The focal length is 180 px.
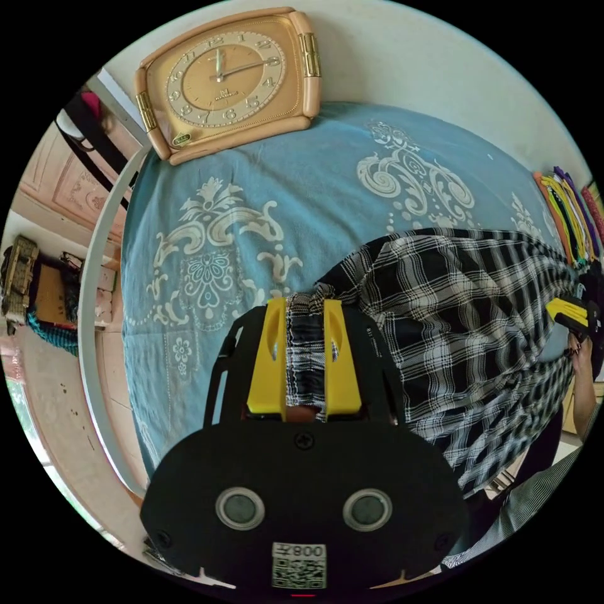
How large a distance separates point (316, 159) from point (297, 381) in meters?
0.391

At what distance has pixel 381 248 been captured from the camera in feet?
0.741

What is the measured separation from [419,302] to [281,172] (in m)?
0.328

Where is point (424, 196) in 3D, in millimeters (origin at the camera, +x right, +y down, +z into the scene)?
(230, -210, 251)

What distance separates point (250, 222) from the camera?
268 millimetres

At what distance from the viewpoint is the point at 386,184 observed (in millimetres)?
259

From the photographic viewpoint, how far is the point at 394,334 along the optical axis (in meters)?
0.218

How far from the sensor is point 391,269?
22.5cm

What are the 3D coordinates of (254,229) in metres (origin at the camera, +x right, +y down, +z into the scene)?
(-0.081, -0.126, 0.266)

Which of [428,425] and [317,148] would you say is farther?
[317,148]

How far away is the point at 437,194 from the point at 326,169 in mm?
229

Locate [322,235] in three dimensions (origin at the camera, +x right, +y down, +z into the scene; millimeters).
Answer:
(28, -108, 256)

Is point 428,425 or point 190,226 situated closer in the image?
point 428,425

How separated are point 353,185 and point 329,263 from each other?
0.161m

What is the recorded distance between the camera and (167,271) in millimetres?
274

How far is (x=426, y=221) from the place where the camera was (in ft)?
0.803

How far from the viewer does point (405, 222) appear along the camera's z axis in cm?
24.8

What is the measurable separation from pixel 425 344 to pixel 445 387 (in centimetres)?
8.1

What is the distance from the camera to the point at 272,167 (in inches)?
11.04

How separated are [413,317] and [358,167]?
0.959 ft
